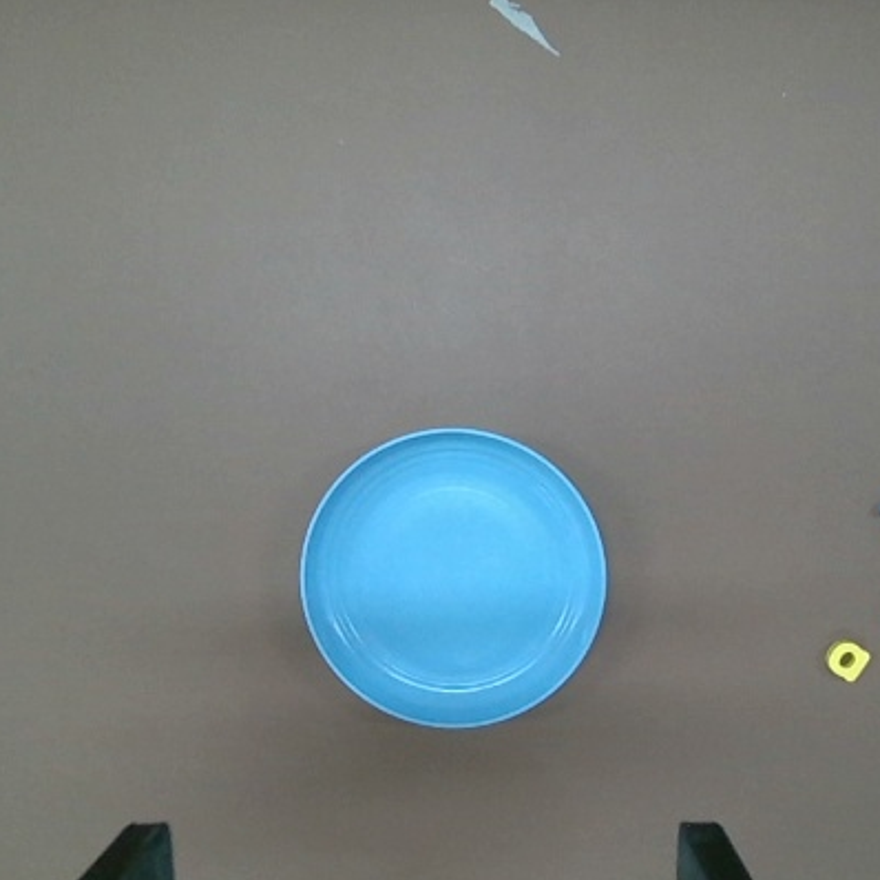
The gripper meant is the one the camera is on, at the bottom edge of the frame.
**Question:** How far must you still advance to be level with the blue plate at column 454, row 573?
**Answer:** About 0.411 metres

